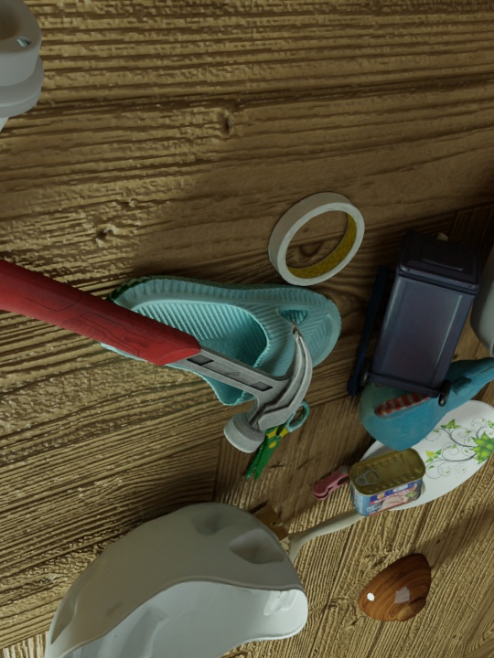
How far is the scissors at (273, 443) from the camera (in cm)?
97.6
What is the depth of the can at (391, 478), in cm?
110.8
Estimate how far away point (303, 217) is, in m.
0.772
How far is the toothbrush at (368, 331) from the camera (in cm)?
93.6
